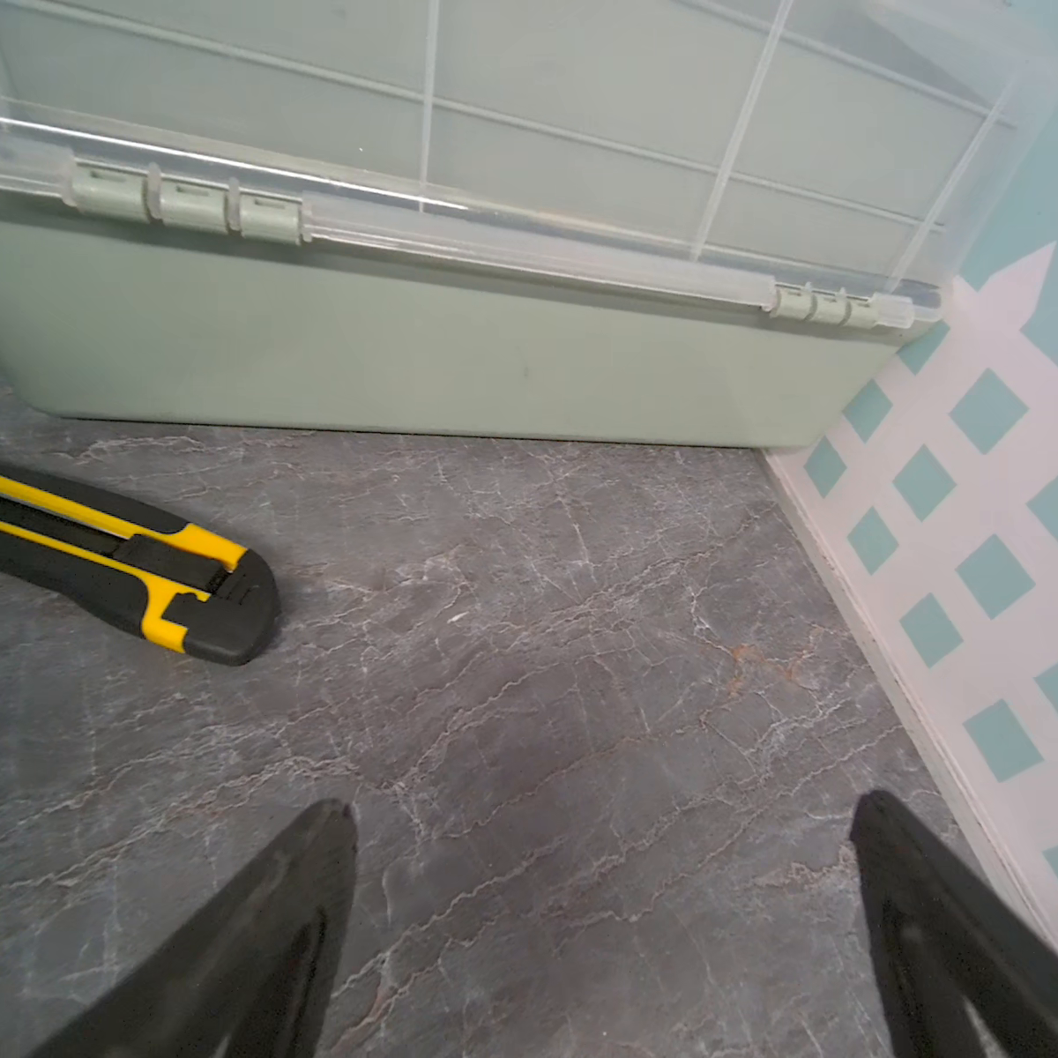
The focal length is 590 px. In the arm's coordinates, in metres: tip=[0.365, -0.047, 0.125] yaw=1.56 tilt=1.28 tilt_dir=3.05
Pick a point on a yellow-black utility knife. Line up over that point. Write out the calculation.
Yellow-black utility knife: at (163, 578)
Spot straight below the gripper: (497, 992)
Offset right in the picture ≈ -0.129 m
Offset up in the picture ≈ 0.094 m
Picture right, in the arm's axes = (cos(yaw), sin(yaw)) = (cos(1.56), sin(1.56)) = (0.011, 1.000)
Picture up, in the arm's axes = (-sin(yaw), cos(yaw)) = (-1.000, 0.011)
Move = offset right · picture right + offset up · picture up = -0.129 · (0.011, 1.000) + 0.094 · (-1.000, 0.011) = (-0.095, -0.128) m
Goal = tip + move = (0.365, -0.047) + (-0.095, -0.128) = (0.270, -0.175) m
Distance to move = √((-0.095)² + (-0.128)²) = 0.159 m
Lined up already (within 0.02 m)? 0.159 ≥ 0.02, so no
